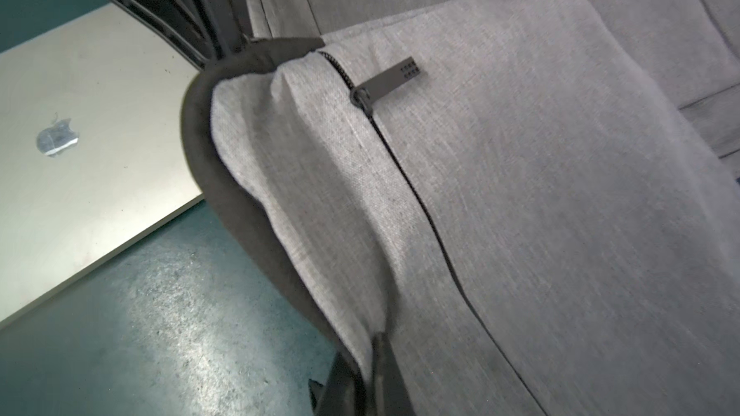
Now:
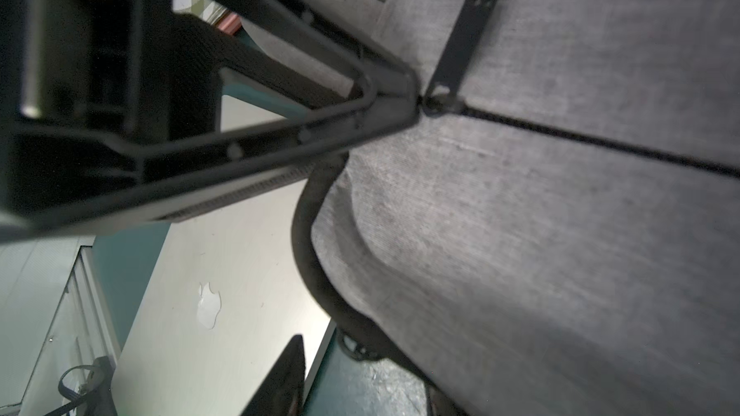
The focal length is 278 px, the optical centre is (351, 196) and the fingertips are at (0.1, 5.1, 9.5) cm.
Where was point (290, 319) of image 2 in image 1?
[149, 190]
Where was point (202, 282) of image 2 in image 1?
[59, 114]
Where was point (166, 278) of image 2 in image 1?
[9, 80]
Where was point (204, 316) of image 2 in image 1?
[46, 141]
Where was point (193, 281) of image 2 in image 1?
[47, 106]
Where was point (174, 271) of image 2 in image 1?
[22, 80]
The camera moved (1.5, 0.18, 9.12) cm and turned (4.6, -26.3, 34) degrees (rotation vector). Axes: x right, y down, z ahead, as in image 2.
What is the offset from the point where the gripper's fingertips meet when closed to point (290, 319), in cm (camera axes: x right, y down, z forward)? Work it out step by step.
Same point in image 1: (149, 190)
Lens distortion: small, but non-square pixels can throw off triangulation
Estimated depth ≈ 18.4 cm
Right of the camera ≈ -4.1 cm
Down from the camera ≈ 7.6 cm
From the fingertips = (right, down, depth) - fingertips = (-4.1, 7.6, 18.4) - (0.1, 5.1, 9.5) = (-4.2, 2.5, 8.9) cm
Between the fingers? no
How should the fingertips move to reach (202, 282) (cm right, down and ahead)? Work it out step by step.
Same point in image 1: (59, 114)
Lens distortion: small
Corrected for the turn = (59, 114) rotated by (-4.6, 26.3, -34) degrees = (253, 253)
Parallax in x = 253 - 202 = 51 px
Pixels from centre = 253 - 351 = -98 px
Depth = (focal length * move right - pixels from centre * move ahead) / parallax = (278 * 1.5 - (-98) * 9.12) / 51 = (417 - (-893.76)) / 51 = 1310.76 / 51 = 25.7 cm
Right of the camera ≈ -13.9 cm
Down from the camera ≈ 7.4 cm
From the fingertips = (right, down, depth) - fingertips = (-13.9, 7.4, 25.7) - (0.1, 5.1, 9.5) = (-14.0, 2.3, 16.2) cm
Between the fingers? no
